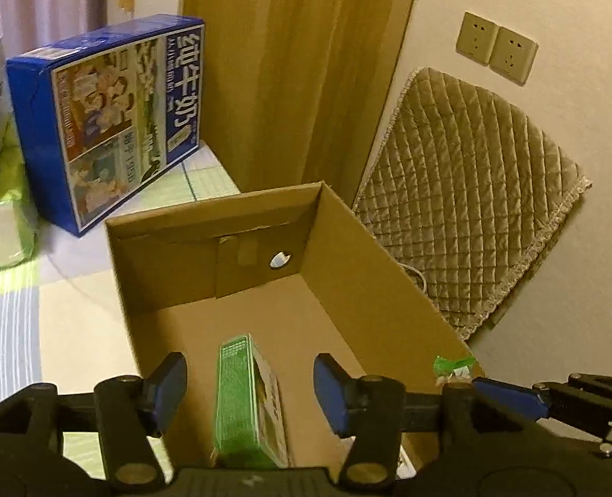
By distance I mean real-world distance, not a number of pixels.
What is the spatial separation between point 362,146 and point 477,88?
0.360m

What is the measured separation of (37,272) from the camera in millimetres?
380

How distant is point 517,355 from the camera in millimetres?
733

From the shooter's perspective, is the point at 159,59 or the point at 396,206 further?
the point at 396,206

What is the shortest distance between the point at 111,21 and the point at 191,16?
729 mm

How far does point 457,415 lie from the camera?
80mm

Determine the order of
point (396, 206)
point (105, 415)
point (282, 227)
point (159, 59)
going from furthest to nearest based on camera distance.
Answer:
1. point (396, 206)
2. point (159, 59)
3. point (282, 227)
4. point (105, 415)

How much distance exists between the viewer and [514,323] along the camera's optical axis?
0.729 m

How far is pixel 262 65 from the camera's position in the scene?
0.646m

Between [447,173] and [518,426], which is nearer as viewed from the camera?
[518,426]

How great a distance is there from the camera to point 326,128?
0.842 meters

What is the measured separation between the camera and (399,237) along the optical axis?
84.2cm

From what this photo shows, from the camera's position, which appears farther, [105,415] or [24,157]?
[24,157]

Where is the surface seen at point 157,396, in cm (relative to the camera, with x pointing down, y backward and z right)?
(3.9, -9.3, -3.8)

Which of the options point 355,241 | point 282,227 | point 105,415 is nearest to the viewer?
point 105,415

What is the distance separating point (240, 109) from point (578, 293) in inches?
27.99

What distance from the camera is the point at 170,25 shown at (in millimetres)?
441

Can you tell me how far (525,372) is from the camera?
71.8cm

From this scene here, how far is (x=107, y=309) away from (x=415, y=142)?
65.1 centimetres

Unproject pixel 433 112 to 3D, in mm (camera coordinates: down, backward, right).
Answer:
(-266, -718, 256)

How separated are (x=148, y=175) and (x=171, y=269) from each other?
9.26 inches

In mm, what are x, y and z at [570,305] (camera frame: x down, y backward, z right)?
(99, -613, 502)

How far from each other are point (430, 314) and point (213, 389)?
20.2 centimetres
